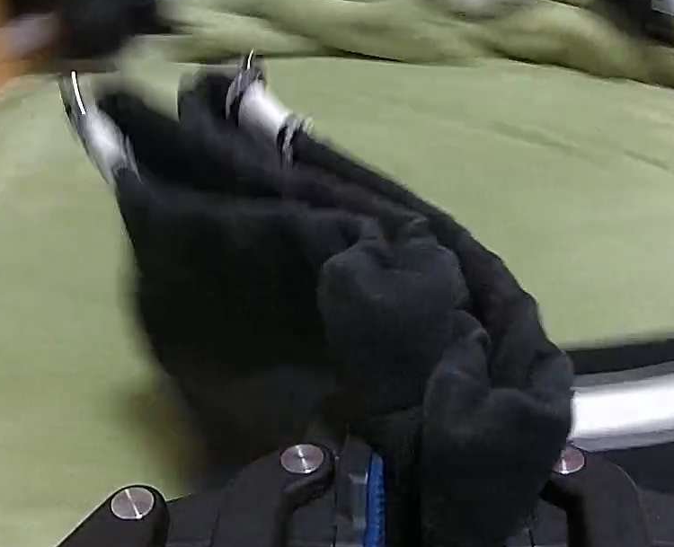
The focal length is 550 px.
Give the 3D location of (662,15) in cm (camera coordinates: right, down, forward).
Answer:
(45.5, -36.3, 62.4)

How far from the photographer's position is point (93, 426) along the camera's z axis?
29.6 cm

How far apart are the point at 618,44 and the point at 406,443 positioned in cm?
78.9

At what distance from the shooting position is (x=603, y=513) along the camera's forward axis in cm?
6.4

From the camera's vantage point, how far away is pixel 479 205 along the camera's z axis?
1.489ft

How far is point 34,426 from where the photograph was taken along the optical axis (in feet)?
0.963

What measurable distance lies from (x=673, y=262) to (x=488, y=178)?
186 mm

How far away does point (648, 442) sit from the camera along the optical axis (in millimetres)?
250

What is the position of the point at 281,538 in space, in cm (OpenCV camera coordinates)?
(-0.8, 3.5, 6.8)

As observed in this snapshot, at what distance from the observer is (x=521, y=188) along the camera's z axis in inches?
18.73

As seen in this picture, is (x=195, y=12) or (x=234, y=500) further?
(x=195, y=12)

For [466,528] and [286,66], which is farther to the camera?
[286,66]

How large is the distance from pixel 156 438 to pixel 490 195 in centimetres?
33.6

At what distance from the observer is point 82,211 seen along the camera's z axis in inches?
18.65

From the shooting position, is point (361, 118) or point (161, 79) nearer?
point (361, 118)

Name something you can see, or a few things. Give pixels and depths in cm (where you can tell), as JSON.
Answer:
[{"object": "green bedspread", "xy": [528, 180], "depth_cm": 48.5}, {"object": "pants", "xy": [276, 252]}]

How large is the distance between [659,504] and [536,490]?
2.0 cm

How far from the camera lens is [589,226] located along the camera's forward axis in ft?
1.393
